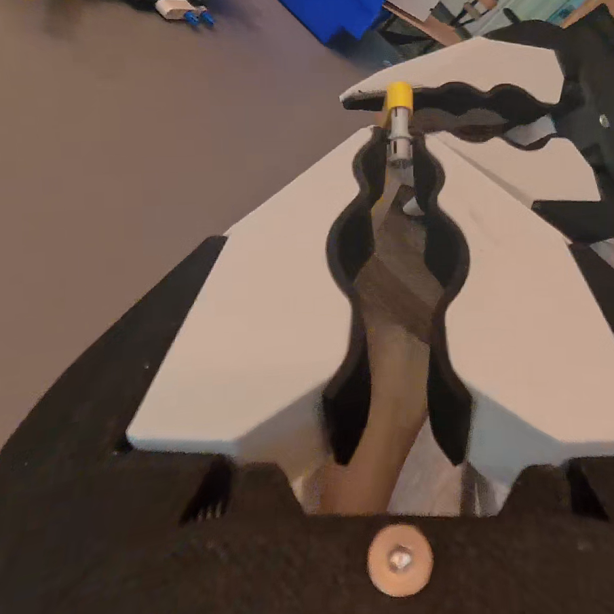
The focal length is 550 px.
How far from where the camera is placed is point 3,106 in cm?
19.8

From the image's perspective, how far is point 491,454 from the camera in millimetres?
74

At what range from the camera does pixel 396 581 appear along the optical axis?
5.8 cm

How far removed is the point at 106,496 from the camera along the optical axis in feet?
0.228

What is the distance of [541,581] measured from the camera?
52mm

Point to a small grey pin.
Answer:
(397, 136)

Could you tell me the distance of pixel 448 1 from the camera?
137.96 inches
